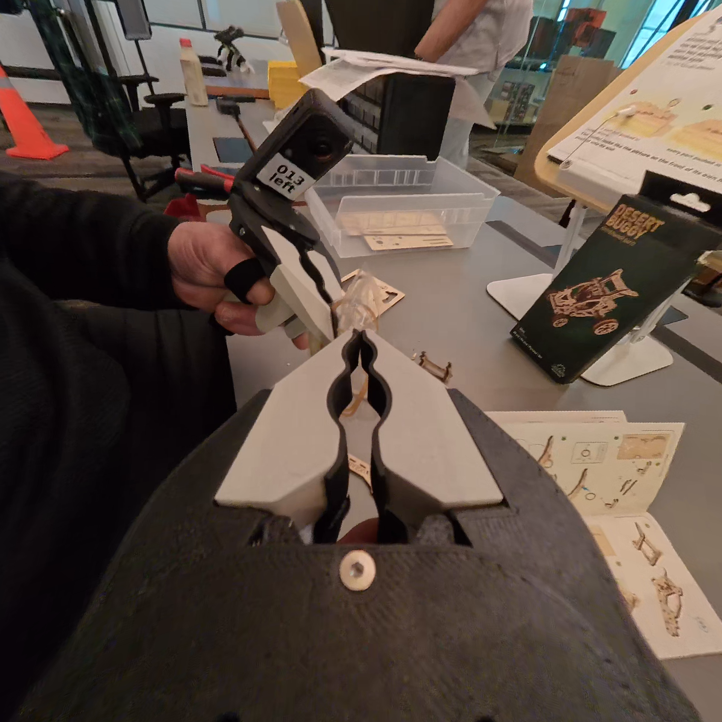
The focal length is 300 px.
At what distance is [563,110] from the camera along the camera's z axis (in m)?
2.639

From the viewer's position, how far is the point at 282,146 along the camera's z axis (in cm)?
22.3

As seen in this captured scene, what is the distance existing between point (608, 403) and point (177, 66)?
204.72 inches

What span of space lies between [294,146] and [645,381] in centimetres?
46.8

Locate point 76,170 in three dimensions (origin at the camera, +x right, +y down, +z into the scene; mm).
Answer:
(-2231, -1495, 2373)

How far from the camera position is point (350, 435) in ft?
0.946

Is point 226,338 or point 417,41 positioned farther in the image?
point 417,41

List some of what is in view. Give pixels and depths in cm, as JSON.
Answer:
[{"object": "matching label", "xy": [285, 178], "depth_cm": 24.9}, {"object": "board", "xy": [640, 97], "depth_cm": 35.5}, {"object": "dark box", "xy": [609, 289], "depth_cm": 30.6}, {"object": "worktop", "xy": [469, 312], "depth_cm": 44.0}, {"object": "bag", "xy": [357, 302], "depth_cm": 18.0}]

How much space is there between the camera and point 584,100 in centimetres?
250.3

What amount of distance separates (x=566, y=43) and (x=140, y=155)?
5.540 metres

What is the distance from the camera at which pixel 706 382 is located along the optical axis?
0.384m

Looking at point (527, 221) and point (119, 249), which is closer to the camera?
point (119, 249)

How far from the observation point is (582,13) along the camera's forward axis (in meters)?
3.930

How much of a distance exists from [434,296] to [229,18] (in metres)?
5.027

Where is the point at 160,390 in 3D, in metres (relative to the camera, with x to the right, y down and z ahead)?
(-0.200, 0.030, 0.302)

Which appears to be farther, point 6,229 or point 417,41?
point 417,41

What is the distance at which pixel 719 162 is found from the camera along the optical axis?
0.289 metres

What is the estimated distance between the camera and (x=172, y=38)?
10.955ft
